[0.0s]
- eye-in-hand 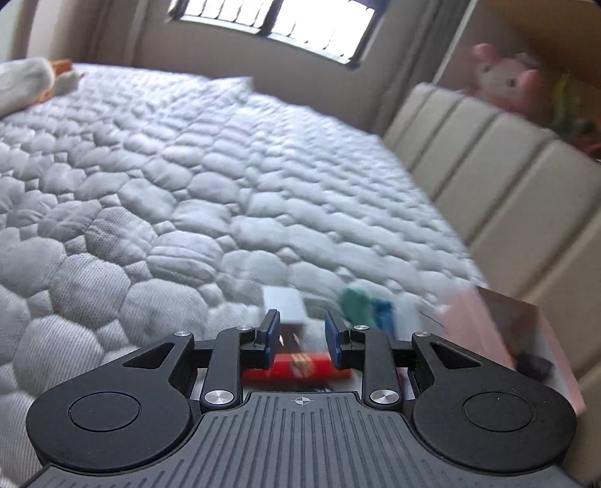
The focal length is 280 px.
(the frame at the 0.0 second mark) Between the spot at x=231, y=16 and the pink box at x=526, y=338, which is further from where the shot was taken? spot at x=231, y=16
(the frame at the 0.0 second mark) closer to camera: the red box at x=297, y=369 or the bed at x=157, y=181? red box
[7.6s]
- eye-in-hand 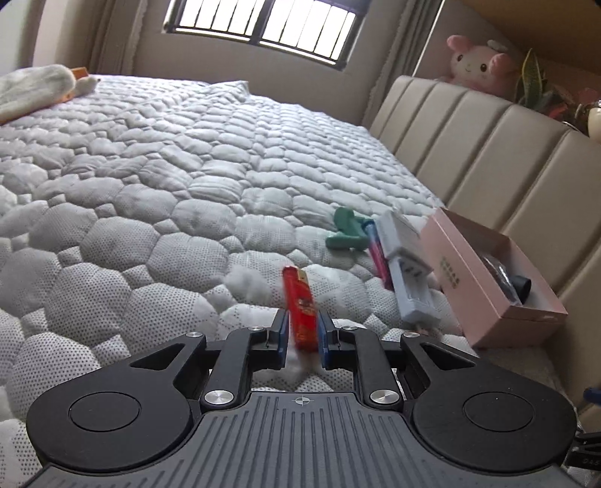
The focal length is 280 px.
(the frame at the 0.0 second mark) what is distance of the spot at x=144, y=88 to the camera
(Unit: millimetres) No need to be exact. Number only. 619
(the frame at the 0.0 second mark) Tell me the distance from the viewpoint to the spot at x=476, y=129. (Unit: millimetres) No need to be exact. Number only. 572
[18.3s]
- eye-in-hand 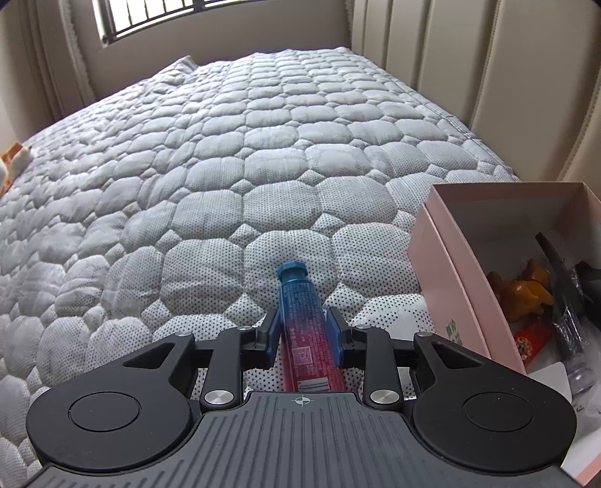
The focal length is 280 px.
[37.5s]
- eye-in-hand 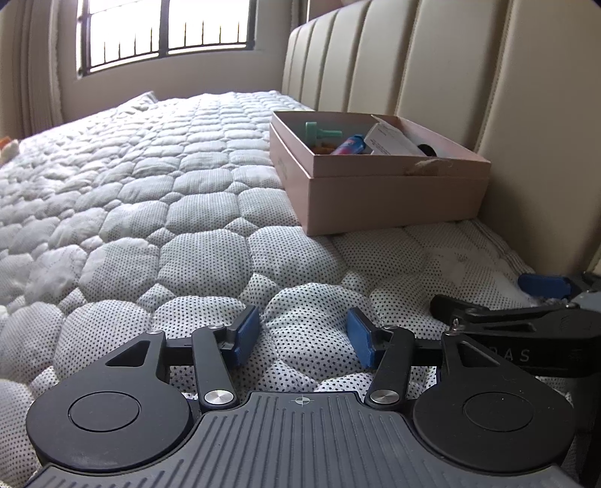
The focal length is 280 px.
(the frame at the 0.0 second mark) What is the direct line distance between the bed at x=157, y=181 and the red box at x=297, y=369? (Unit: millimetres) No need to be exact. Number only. 283
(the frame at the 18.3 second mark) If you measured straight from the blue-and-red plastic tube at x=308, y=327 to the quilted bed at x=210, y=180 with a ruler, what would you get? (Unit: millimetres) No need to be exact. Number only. 210
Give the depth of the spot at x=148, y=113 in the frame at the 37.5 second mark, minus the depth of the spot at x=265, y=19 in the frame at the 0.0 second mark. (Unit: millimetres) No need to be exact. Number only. -649
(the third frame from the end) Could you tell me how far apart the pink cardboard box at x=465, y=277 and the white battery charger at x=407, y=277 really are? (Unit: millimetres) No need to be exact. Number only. 84
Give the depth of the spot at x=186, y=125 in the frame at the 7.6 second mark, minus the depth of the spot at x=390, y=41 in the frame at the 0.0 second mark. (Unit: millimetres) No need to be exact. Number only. -938
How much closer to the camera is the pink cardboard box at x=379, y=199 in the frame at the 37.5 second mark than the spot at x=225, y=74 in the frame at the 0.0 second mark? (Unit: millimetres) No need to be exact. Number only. 1340
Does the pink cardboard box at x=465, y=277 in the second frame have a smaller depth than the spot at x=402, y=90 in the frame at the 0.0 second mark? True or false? True.
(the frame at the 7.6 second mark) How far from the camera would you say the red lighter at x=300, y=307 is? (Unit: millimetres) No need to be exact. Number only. 213
